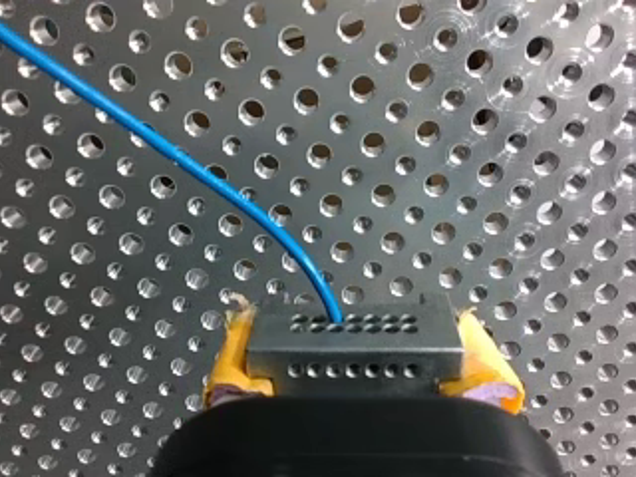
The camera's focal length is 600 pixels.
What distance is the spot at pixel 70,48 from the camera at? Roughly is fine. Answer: 0.21 m
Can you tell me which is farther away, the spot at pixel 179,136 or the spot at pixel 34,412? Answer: the spot at pixel 34,412
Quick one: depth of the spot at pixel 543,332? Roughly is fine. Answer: 0.25 m
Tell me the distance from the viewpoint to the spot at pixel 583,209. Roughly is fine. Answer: 0.22 m
